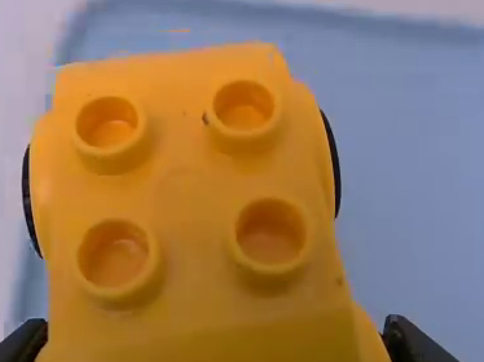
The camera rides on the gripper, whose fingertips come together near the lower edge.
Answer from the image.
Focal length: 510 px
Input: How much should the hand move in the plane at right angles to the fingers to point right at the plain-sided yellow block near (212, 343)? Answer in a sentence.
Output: To point right at the plain-sided yellow block near (212, 343), I need to shift 1 mm to the left and 21 mm up.
